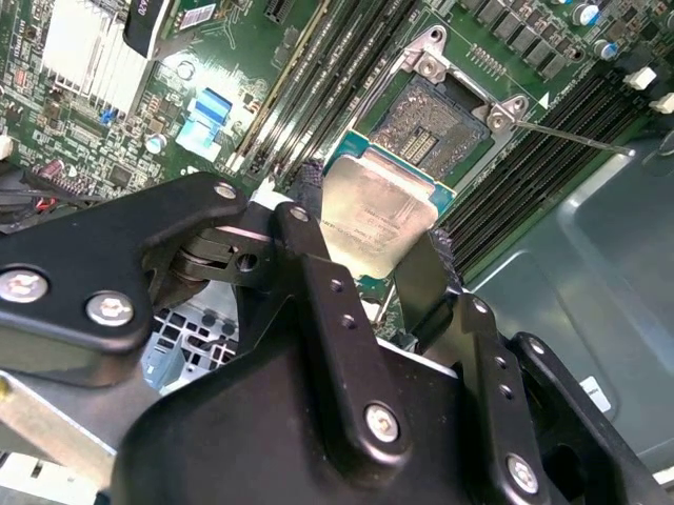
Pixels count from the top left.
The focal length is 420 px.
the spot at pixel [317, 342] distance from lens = 2.9 in
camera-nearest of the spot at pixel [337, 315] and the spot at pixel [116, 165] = The spot at pixel [337, 315]
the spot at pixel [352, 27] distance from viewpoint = 7.6 in
